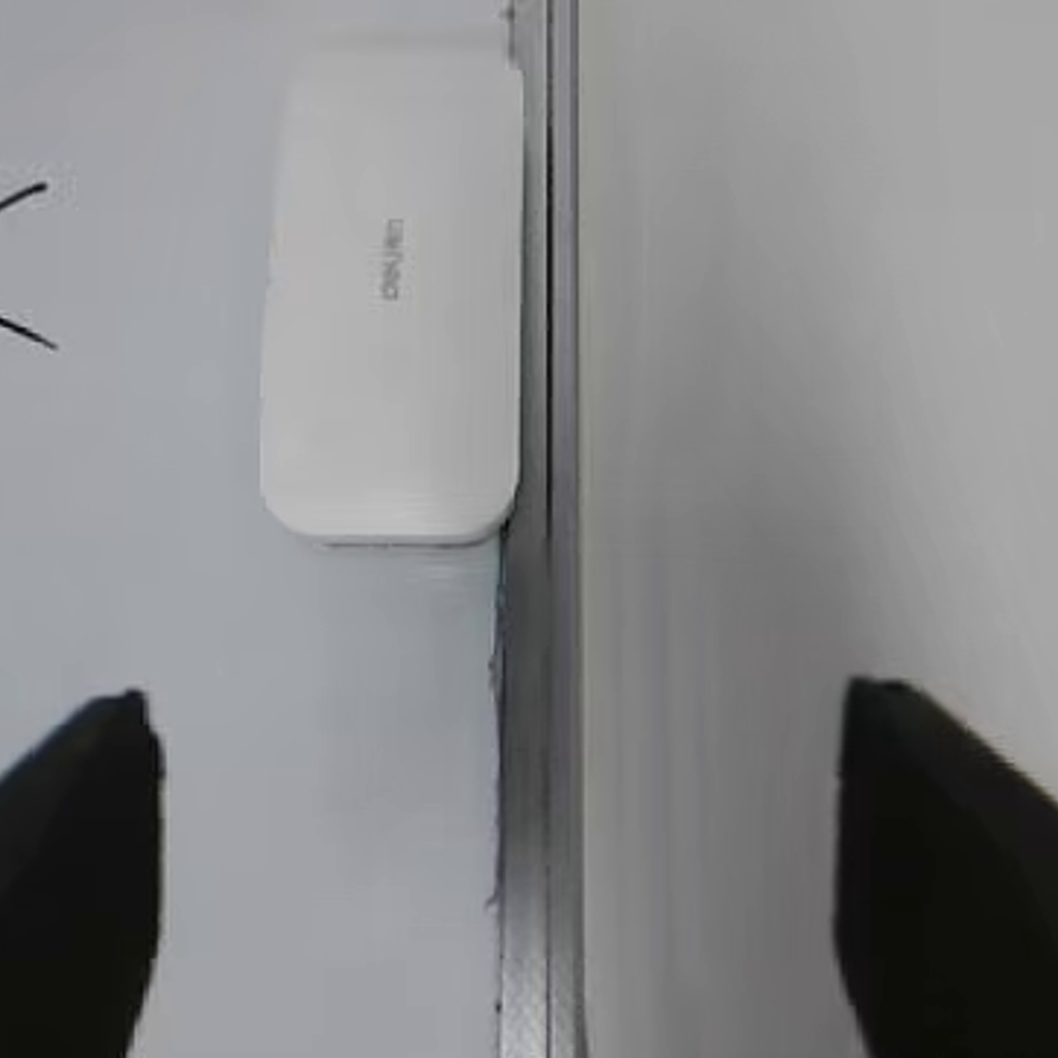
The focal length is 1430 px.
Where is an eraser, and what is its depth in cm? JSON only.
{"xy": [398, 308], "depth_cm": 35.2}
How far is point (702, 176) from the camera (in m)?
0.379
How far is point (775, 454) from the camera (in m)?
0.349
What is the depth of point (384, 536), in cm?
33.4
